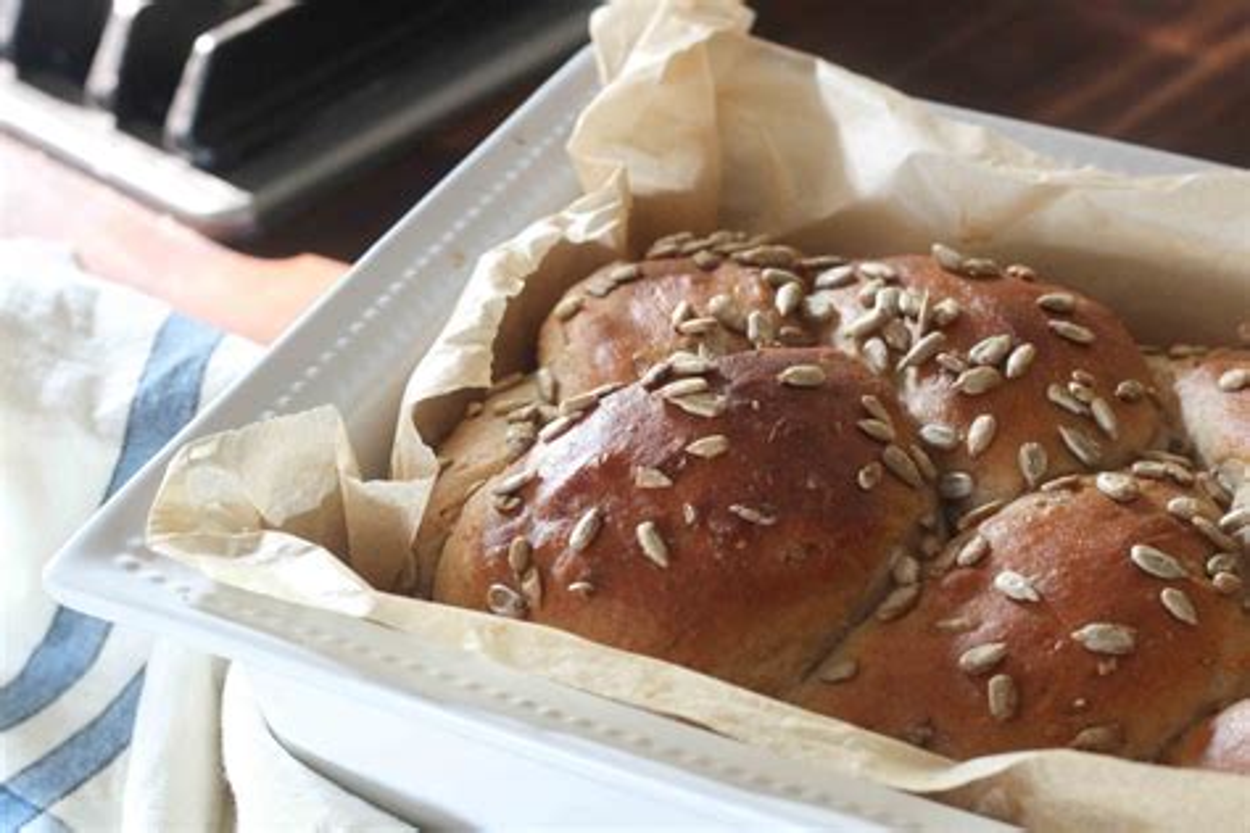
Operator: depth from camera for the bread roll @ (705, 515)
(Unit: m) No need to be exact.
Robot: 0.49
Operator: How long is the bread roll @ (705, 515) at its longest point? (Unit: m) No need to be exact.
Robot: 0.09
